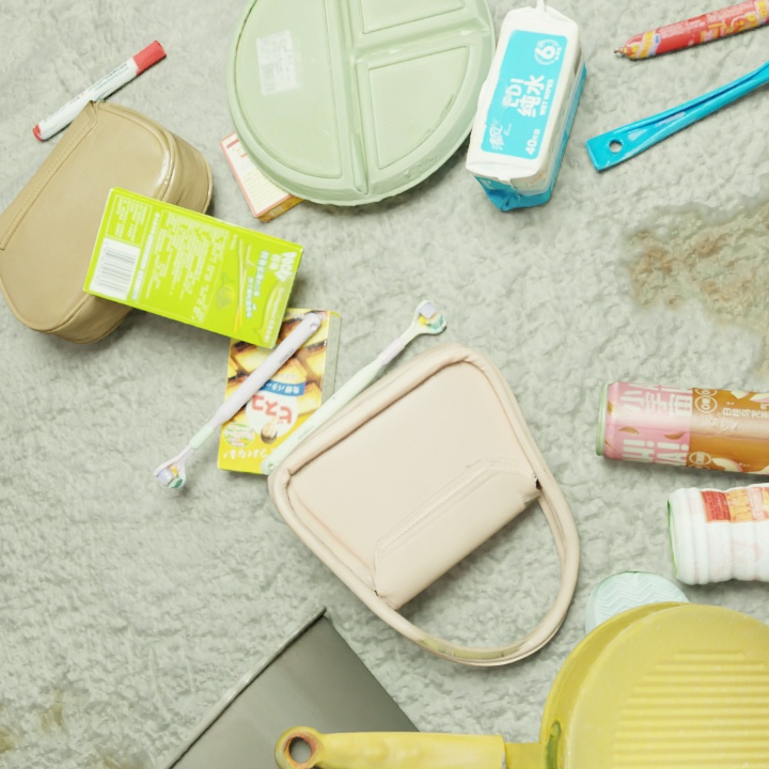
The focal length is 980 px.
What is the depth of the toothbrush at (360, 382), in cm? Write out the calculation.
Opposite edges: (268, 475), (435, 308)
Physical size across the line of sight ≈ 18.7 cm
Apparent size = √((435 − 268)² + (475 − 308)²) = 236 px
Distance = focal length × physical size / apparent size = 980 × 18.7 / 236 = 77.7 cm
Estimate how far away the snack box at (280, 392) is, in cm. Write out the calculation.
Opposite edges: (338, 314), (219, 468)
Physical size across the line of sight ≈ 16.2 cm
Apparent size = √((338 − 219)² + (468 − 314)²) = 195 px
Distance = focal length × physical size / apparent size = 980 × 16.2 / 195 = 81.4 cm
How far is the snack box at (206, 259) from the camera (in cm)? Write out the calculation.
Opposite edges: (97, 236), (290, 296)
Physical size across the line of sight ≈ 16.0 cm
Apparent size = √((290 − 97)² + (296 − 236)²) = 202 px
Distance = focal length × physical size / apparent size = 980 × 16.0 / 202 = 77.6 cm
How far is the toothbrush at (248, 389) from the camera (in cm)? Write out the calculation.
Opposite edges: (322, 319), (162, 484)
Physical size across the line of sight ≈ 18.6 cm
Apparent size = √((322 − 162)² + (484 − 319)²) = 230 px
Distance = focal length × physical size / apparent size = 980 × 18.6 / 230 = 79.3 cm
